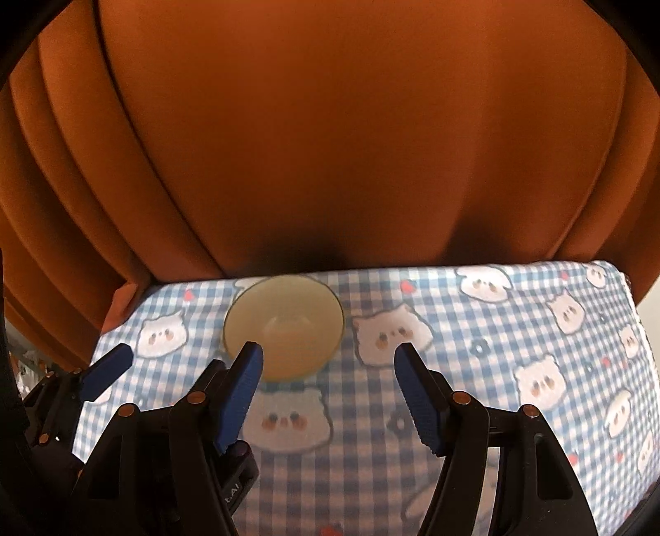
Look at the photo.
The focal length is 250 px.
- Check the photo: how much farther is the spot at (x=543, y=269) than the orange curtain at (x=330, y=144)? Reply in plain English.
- It's 11.0 centimetres farther away.
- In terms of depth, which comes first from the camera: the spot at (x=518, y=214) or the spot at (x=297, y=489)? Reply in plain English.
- The spot at (x=297, y=489) is in front.
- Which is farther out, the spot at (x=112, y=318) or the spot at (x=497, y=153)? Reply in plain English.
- It's the spot at (x=112, y=318).
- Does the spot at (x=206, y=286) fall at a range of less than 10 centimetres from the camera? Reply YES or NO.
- NO.
